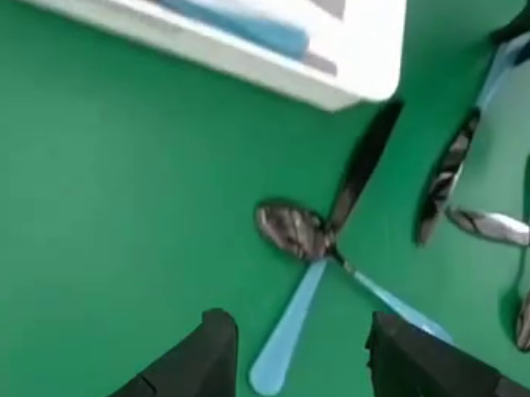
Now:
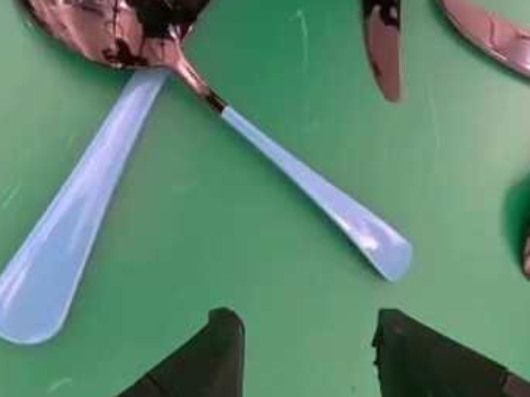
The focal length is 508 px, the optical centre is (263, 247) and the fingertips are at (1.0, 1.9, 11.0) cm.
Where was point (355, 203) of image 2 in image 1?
[418, 312]
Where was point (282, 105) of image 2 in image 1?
[379, 266]
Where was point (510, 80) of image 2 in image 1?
[493, 243]
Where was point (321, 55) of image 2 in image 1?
[394, 239]
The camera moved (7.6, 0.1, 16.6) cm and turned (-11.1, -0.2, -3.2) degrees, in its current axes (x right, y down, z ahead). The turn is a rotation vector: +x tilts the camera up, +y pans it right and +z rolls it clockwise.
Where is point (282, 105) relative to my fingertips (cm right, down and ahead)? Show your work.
Same point in image 1: (379, 266)
Lens distortion: small
Without the rotation = (379, 266) rotated by (11.1, 0.2, 3.2) degrees = (384, 174)
Shift in x = 384 - 282 = 102 px
Pixels from centre = 384 - 263 = 121 px
Depth = (focal length * move right - pixels from centre * move ahead) / shift = (508 * 7.6 - 121 * 16.6) / 102 = (3860.8 - 2008.6) / 102 = 1852.2 / 102 = 18.2 cm
Right of the camera = (x - centre x) * depth / focal length = (282 - 263) * 18.2 / 508 = 0.7 cm
Down from the camera = (y - centre y) * depth / focal length = (105 - 247) * 18.2 / 508 = -5.1 cm
From the fingertips = (right, down, depth) - fingertips = (0.7, -5.1, 18.2) - (1.0, 1.9, 11.0) = (-0.3, -7.0, 7.2) cm
Would the fingertips close on that exact spot? no
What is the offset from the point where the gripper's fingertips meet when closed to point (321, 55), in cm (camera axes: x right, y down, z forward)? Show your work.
Same point in image 1: (394, 239)
Lens distortion: small
Without the rotation = (394, 239) rotated by (11.1, 0.2, 3.2) degrees = (402, 147)
Shift in y = 147 - 55 = 92 px
Pixels from centre = 147 - 247 = -100 px
Depth = (focal length * move down - pixels from centre * move ahead) / shift = (508 * 0.1 - (-100) * 16.6) / 92 = (50.8 - (-1660)) / 92 = 1710.8 / 92 = 18.6 cm
Right of the camera = (x - centre x) * depth / focal length = (321 - 263) * 18.6 / 508 = 2.1 cm
Down from the camera = (y - centre y) * depth / focal length = (55 - 247) * 18.6 / 508 = -7.0 cm
From the fingertips = (right, down, depth) - fingertips = (2.1, -7.0, 18.6) - (1.0, 1.9, 11.0) = (1.1, -8.9, 7.6) cm
Would the fingertips close on that exact spot? no
